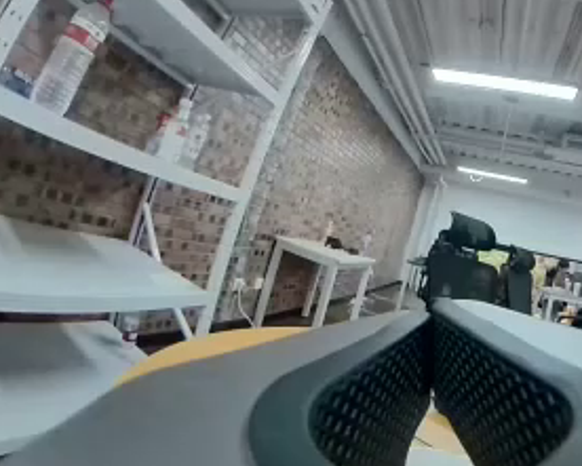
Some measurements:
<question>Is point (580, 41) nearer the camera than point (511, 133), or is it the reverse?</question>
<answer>point (580, 41)</answer>
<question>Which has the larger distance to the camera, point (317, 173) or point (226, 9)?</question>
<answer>point (317, 173)</answer>
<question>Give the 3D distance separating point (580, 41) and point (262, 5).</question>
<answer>approx. 232 cm</answer>
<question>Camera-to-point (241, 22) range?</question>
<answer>approx. 161 cm</answer>
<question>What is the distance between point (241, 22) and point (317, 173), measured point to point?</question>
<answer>approx. 141 cm</answer>
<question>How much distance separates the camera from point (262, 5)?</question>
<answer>approx. 128 cm</answer>
